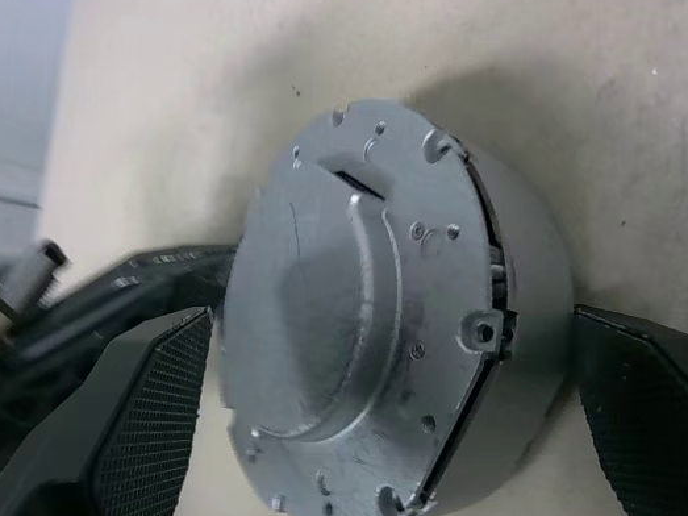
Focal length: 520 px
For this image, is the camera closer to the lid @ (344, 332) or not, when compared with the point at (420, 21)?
yes

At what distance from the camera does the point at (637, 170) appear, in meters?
0.10 m

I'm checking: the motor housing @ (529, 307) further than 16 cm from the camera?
no

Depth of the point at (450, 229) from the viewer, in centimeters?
9 cm

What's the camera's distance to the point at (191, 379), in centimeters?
9 cm

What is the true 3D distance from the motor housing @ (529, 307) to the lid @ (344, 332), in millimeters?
32 mm

